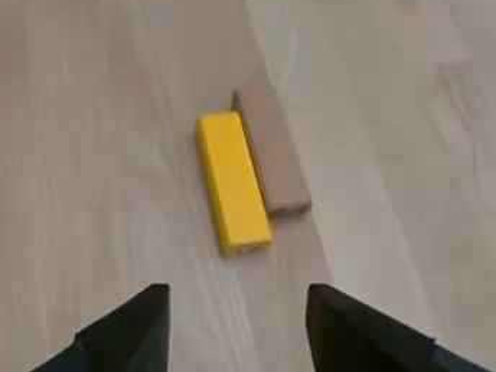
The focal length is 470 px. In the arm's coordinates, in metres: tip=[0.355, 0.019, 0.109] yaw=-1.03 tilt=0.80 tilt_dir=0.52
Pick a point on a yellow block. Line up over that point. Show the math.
Yellow block: at (242, 225)
Where the gripper would land: (216, 368)
Error right in the picture ≈ 0.012 m
Error up in the picture ≈ 0.065 m
Picture right, in the arm's axes = (cos(yaw), sin(yaw)) = (cos(-1.03), sin(-1.03)) = (0.515, -0.857)
Picture up, in the arm's axes = (-sin(yaw), cos(yaw)) = (0.857, 0.515)
Move = error right × picture right + error up × picture up = 0.012 × (0.515, -0.857) + 0.065 × (0.857, 0.515) = (0.062, 0.023) m
Goal = tip + move = (0.355, 0.019) + (0.062, 0.023) = (0.417, 0.042) m
Distance to move = √(0.062² + 0.023²) = 0.066 m
Lined up already (within 0.02 m)? 0.066 ≥ 0.02, so no
